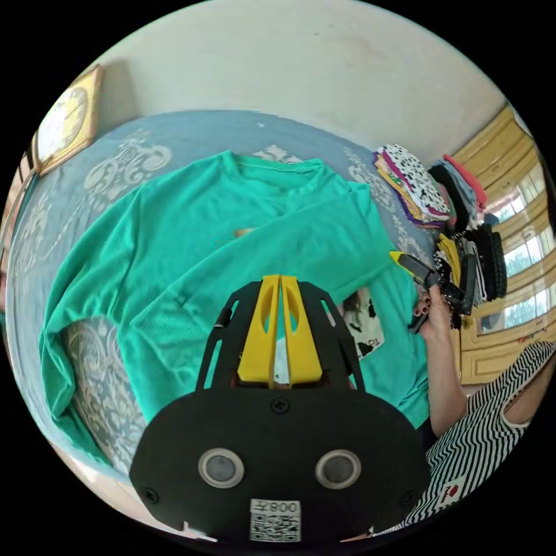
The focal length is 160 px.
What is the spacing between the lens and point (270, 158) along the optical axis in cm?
49.1

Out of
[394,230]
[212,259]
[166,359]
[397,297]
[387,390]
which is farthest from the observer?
[394,230]

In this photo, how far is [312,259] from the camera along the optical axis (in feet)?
1.304

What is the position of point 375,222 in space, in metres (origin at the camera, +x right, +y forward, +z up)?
(0.365, 0.539, 0.236)

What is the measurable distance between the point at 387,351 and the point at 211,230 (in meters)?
0.593

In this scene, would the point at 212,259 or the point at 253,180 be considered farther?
the point at 253,180

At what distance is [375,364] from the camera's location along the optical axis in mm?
387

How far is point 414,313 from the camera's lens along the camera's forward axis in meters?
0.457

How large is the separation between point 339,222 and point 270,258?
0.938ft

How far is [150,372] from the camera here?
0.214 meters

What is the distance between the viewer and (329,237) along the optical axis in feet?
1.444

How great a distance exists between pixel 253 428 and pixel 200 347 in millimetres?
266

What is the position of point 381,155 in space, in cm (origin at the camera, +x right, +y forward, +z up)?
(66.5, 74.3, 83.9)

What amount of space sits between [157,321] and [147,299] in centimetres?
5.1

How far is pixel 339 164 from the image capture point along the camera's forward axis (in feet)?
2.127

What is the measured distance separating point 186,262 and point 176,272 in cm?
3.0

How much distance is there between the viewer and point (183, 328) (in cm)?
26.1

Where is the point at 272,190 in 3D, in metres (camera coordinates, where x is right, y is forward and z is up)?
(-0.023, 0.425, 0.268)

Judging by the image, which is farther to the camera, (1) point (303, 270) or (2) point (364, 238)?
(2) point (364, 238)

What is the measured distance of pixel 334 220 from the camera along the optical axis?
0.479 meters

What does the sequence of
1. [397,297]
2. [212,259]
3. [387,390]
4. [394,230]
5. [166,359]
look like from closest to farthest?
[166,359], [212,259], [387,390], [397,297], [394,230]

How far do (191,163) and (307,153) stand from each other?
495mm

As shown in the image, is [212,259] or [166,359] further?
[212,259]
